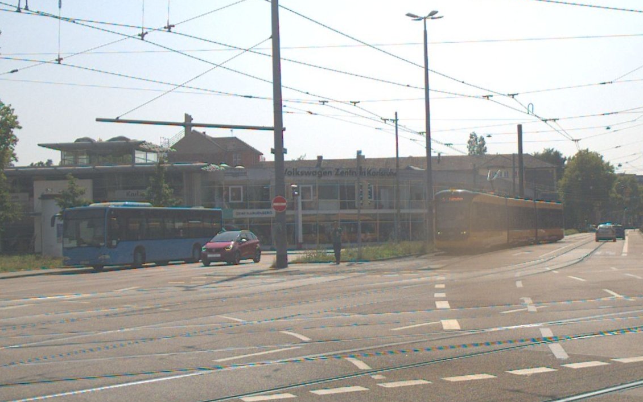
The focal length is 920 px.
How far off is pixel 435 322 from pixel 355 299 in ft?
17.6

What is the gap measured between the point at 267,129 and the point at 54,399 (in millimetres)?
28890

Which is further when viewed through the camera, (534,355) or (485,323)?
(485,323)

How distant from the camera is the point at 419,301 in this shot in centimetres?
1827

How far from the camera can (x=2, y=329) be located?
1549 cm

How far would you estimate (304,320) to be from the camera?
15224mm

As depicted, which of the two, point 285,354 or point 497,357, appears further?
point 285,354

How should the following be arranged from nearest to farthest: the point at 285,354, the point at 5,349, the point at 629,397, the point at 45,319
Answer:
the point at 629,397
the point at 285,354
the point at 5,349
the point at 45,319

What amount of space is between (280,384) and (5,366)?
3735 mm

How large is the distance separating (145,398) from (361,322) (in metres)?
6.68

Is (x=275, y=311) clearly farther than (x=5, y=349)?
Yes

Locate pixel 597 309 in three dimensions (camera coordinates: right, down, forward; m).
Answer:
(4.76, 1.79, 15.63)

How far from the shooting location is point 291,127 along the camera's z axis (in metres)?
36.5

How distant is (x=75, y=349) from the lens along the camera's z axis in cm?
1221

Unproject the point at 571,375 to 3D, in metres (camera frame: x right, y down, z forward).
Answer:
(2.42, 1.61, 8.77)

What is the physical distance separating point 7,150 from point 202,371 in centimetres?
5514

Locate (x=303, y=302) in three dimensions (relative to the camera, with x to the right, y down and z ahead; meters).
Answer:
(-0.38, 2.03, 19.42)

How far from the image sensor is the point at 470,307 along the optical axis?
661 inches

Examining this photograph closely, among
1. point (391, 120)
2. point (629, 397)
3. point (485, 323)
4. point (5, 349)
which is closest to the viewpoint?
point (629, 397)

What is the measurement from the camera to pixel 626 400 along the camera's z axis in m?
7.46

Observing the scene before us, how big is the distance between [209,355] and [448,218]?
136ft

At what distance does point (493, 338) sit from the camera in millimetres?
11908

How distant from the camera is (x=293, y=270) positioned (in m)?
34.2
